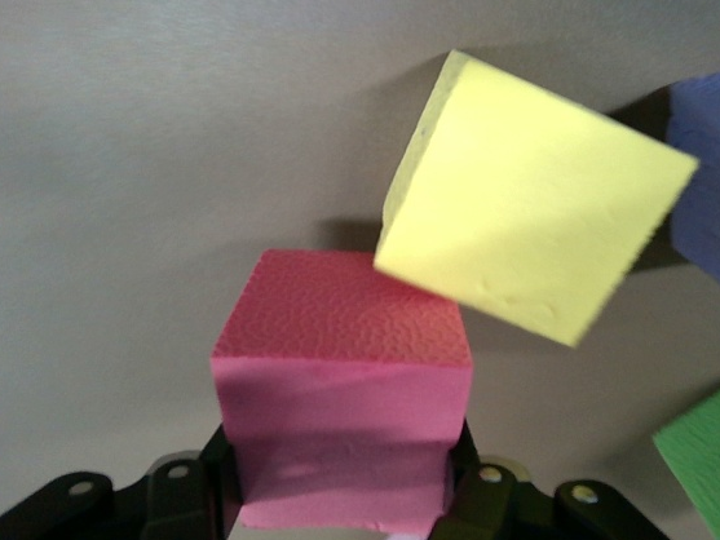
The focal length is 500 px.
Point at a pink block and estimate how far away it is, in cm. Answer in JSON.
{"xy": [341, 364], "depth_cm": 11.8}
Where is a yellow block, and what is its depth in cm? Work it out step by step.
Position in the image: (525, 199)
Endpoints: (483, 310), (575, 105)
Apparent size = √((575 - 483)² + (310 - 105)²) = 225 px
Actual size ≈ 5.9 cm
Distance = focal length × actual size / apparent size = 500 × 5.9 / 225 = 13.1 cm
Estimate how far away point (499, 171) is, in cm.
12.5
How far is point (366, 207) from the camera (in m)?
0.192
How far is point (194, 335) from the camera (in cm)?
22.2
